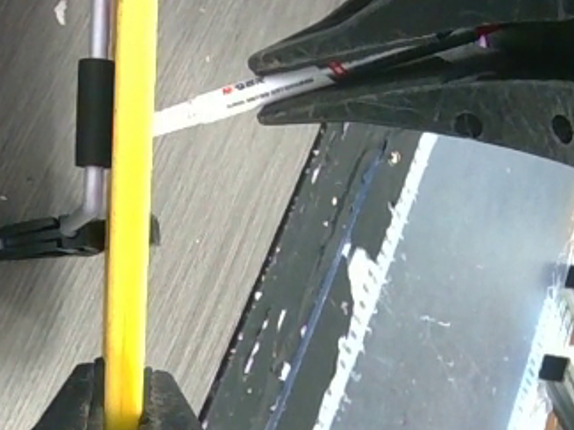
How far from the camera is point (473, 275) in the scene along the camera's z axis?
71.2 centimetres

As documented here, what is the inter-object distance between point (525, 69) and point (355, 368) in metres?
0.356

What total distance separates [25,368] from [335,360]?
0.259 metres

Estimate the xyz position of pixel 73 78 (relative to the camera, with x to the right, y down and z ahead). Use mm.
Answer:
(-91, -59, 325)

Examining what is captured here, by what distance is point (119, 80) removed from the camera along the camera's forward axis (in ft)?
0.368

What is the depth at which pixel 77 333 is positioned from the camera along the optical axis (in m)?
0.333

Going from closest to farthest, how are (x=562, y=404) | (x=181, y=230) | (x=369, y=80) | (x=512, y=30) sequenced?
(x=512, y=30), (x=369, y=80), (x=181, y=230), (x=562, y=404)

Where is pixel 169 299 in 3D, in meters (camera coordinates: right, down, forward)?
(-0.060, 0.043, 0.384)

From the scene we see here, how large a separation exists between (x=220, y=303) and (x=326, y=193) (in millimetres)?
120

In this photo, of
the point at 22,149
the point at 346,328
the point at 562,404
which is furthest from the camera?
the point at 562,404

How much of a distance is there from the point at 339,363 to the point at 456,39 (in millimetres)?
310

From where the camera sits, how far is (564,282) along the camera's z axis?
92.7 cm

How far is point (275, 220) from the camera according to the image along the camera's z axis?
46.0 centimetres

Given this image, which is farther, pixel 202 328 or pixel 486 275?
pixel 486 275

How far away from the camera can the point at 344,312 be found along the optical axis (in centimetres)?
52.8

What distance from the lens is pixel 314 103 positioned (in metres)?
0.261

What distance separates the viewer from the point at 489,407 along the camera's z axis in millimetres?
774

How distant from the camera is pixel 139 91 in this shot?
11.2cm

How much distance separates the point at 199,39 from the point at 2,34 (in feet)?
0.400

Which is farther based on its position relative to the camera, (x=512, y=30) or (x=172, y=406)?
(x=512, y=30)

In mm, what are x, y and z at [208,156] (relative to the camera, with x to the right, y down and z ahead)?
(-42, -30, 405)

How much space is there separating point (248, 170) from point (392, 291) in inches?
7.70

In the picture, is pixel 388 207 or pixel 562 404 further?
pixel 562 404
